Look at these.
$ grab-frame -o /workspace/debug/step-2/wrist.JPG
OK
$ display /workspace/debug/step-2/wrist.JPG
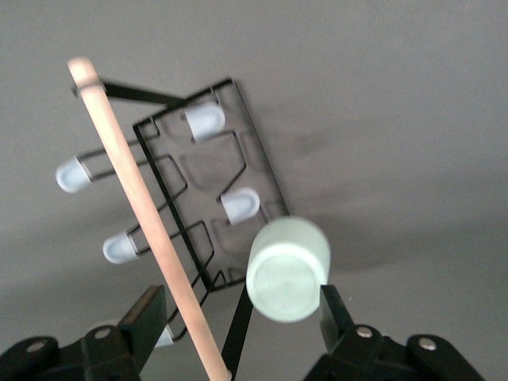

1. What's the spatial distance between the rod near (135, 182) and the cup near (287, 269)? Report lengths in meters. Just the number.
0.115
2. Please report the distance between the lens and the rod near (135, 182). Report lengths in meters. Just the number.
0.194
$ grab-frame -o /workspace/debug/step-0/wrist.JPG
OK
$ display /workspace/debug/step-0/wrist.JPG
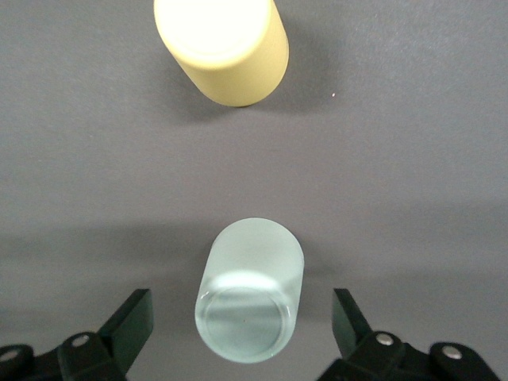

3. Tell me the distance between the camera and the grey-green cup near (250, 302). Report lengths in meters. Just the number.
0.157
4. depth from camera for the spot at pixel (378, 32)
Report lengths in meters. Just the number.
0.219
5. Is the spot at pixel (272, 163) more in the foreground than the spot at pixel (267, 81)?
nope
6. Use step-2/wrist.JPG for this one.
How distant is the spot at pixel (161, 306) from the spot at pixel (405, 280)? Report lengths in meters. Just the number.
0.321
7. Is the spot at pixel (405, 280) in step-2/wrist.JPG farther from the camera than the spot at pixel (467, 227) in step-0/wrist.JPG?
yep
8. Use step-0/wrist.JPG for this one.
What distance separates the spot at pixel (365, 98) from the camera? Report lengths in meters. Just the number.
0.226
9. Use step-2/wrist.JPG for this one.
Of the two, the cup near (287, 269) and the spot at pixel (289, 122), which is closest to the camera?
cup near (287, 269)
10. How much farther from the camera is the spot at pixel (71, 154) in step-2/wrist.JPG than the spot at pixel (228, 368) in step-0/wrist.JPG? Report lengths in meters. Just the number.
0.113
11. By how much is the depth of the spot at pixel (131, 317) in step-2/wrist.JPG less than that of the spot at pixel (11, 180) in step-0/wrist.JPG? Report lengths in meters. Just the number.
0.128
